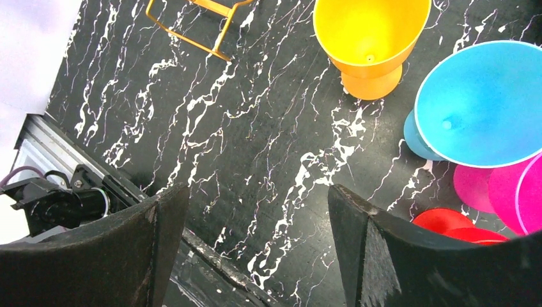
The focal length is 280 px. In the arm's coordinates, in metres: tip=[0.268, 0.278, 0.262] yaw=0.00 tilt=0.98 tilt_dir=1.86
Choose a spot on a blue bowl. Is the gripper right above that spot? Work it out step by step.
Blue bowl: pixel (479, 99)
Where the gripper would land: (335, 177)
Error right in the image ≈ 0.144 m
Error up in the image ≈ 0.071 m
Image right, in the arm's axes = (cos(yaw), sin(yaw)) = (cos(0.00), sin(0.00)) = (1.000, 0.000)
Image up, in the arm's axes = (-sin(yaw), cos(yaw)) = (0.000, 1.000)
Move = error right · image right + error up · image up = 0.144 · (1.000, 0.000) + 0.071 · (0.000, 1.000) = (0.144, 0.071) m
Target = tip + move = (0.268, 0.278) + (0.144, 0.071) = (0.412, 0.349) m
Length of the move = √(0.144² + 0.071²) = 0.161 m
Lined up (within 0.02 m)? 0.161 ≥ 0.02, so no
